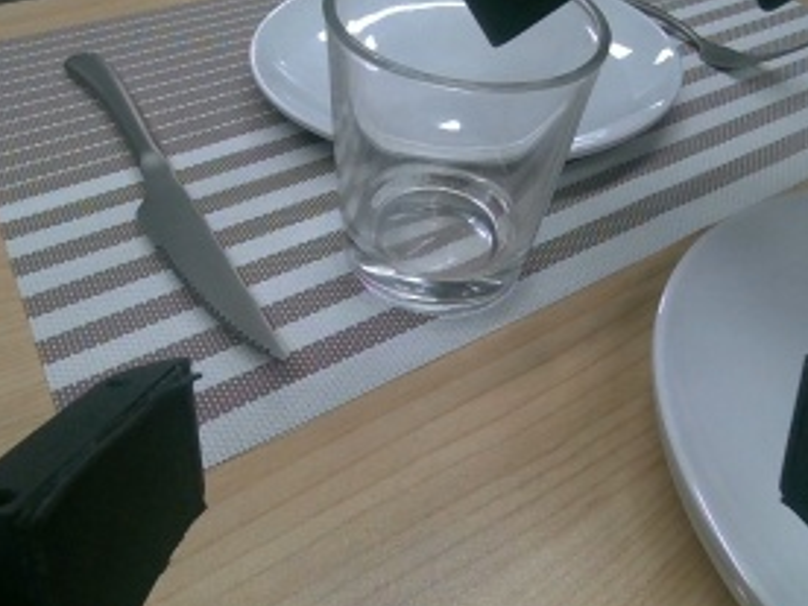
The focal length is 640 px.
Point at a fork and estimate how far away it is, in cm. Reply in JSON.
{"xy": [724, 60], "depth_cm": 33.2}
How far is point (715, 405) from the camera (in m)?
0.175
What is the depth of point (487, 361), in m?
0.198
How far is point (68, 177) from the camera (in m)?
0.254
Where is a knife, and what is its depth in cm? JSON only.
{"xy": [168, 218], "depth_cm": 23.1}
